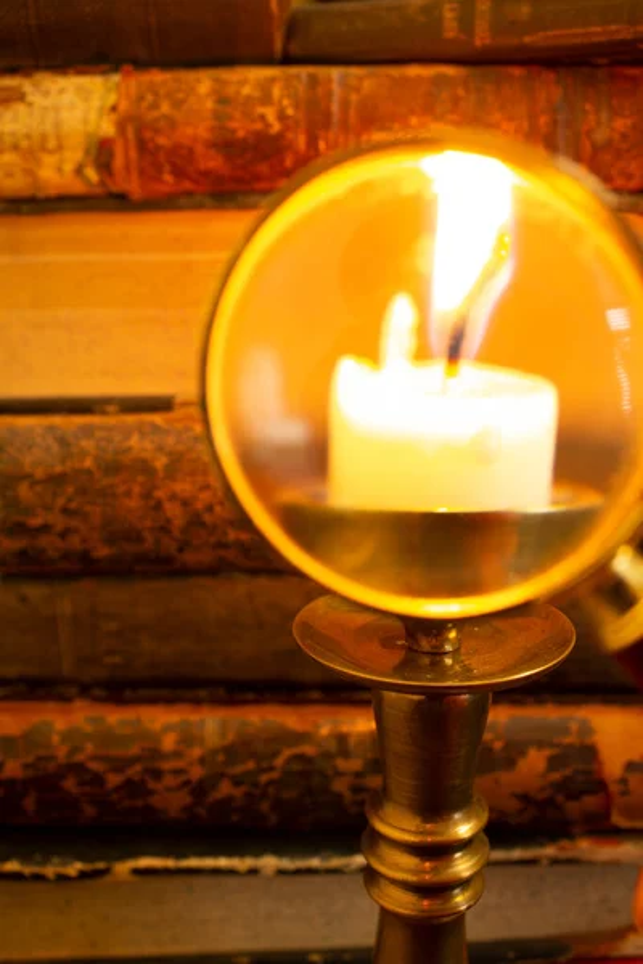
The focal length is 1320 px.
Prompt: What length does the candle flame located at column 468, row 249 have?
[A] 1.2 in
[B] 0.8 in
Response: A

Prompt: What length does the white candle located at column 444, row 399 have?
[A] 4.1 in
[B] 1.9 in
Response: B

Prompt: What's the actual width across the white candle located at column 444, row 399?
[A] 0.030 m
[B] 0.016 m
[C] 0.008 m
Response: A

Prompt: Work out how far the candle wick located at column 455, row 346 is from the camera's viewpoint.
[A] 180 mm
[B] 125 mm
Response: A

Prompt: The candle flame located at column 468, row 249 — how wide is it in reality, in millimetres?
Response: 11 mm.

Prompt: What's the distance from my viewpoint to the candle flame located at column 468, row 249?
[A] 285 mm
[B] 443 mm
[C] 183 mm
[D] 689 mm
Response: C

